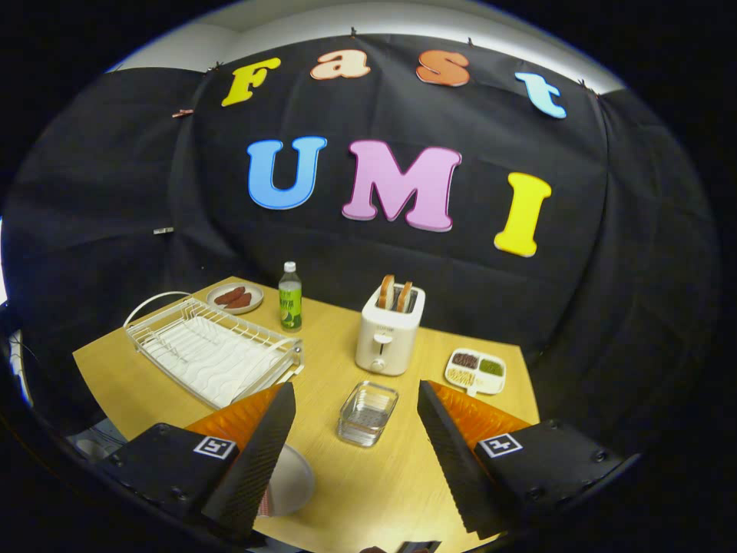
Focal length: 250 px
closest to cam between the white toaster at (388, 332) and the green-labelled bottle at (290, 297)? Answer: The white toaster is the nearer one.
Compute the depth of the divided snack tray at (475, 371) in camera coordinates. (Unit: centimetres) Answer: Approximately 50.4 centimetres.
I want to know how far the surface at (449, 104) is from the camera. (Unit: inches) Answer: About 22.9 inches.
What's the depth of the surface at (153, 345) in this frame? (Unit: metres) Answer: Close to 0.451 metres.
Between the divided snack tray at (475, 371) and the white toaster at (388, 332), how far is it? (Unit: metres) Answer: roughly 0.244 metres
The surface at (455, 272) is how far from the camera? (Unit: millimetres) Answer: The depth is 775 millimetres.
